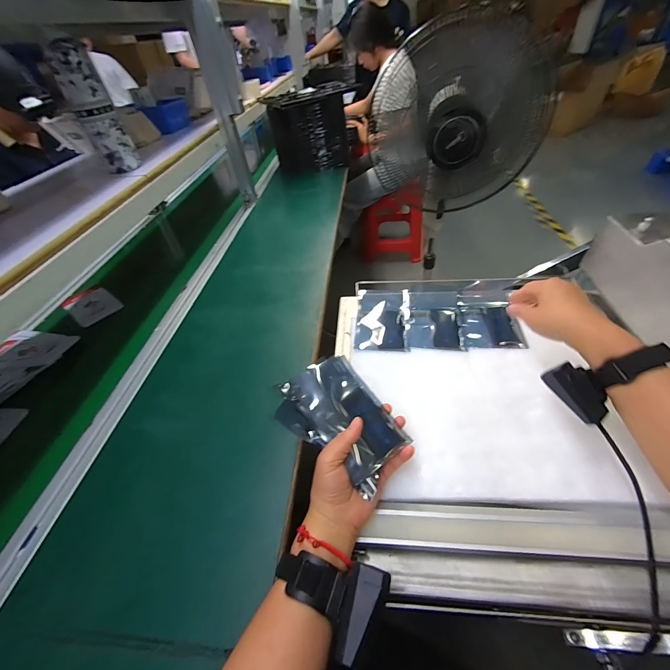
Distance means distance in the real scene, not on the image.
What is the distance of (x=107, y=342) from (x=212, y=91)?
68.4cm

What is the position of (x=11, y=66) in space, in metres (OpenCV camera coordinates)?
(-0.907, -0.755, 0.862)

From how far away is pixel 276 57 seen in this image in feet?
5.358

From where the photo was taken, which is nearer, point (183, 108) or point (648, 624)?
point (648, 624)

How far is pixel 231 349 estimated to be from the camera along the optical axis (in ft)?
1.814

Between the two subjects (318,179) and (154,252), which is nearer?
(154,252)

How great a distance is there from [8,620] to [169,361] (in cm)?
33.8

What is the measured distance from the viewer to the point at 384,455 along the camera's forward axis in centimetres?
36.2

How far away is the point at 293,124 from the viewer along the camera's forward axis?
1.102 meters

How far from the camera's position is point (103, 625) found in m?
0.336

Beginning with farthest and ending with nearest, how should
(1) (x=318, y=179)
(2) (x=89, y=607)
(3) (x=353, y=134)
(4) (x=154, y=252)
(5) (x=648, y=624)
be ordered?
(3) (x=353, y=134)
(1) (x=318, y=179)
(4) (x=154, y=252)
(2) (x=89, y=607)
(5) (x=648, y=624)

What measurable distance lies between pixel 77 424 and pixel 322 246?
598mm

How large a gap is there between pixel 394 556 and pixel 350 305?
1.440ft

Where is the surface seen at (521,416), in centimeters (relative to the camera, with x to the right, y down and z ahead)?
(25.7, 11.3, 42.5)

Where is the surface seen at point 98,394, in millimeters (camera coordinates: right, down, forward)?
(-396, 100, 513)

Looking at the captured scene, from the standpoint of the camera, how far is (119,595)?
353 mm

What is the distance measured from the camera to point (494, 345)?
51.5cm

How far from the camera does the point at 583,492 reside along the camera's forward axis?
1.144 ft

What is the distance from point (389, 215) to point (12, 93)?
4.973 ft

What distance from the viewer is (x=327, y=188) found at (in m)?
1.098

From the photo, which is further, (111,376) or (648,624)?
(111,376)

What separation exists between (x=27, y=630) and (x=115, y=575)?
0.078m

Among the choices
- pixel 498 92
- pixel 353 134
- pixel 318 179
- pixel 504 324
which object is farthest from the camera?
pixel 353 134
